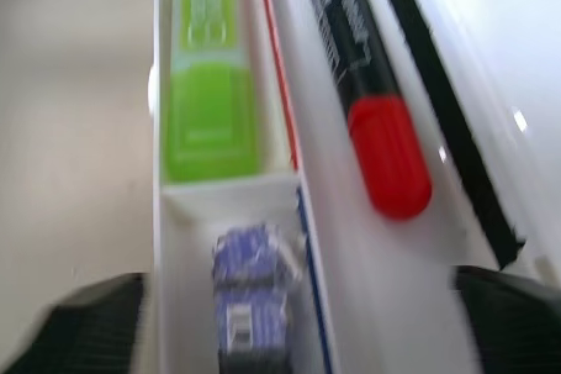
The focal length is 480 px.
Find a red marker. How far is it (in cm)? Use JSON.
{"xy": [382, 132], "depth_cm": 12.8}
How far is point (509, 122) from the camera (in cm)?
13.0
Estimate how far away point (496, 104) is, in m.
0.135
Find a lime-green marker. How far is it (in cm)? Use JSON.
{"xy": [212, 126], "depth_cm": 12.7}
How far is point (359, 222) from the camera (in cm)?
13.5
